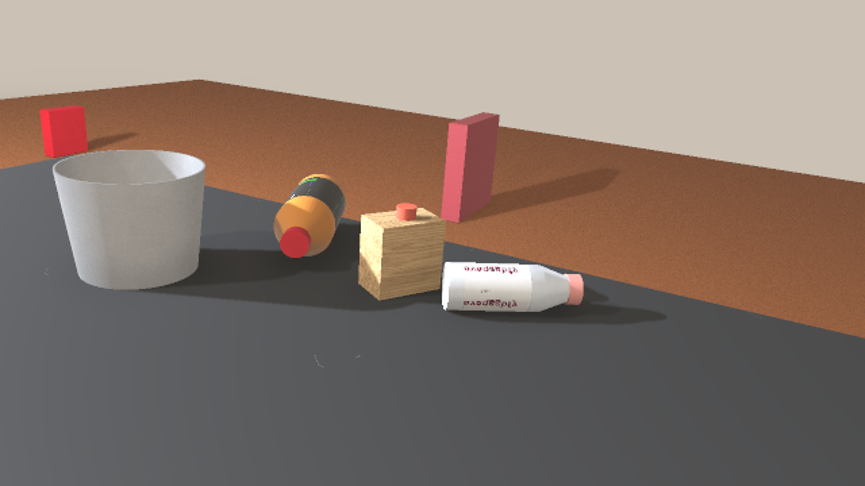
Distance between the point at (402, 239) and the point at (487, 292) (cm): 9.5 cm
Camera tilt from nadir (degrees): 70 deg
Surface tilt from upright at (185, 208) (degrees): 6 deg
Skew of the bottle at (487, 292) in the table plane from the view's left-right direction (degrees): 6 deg
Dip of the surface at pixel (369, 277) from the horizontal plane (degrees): 90 deg
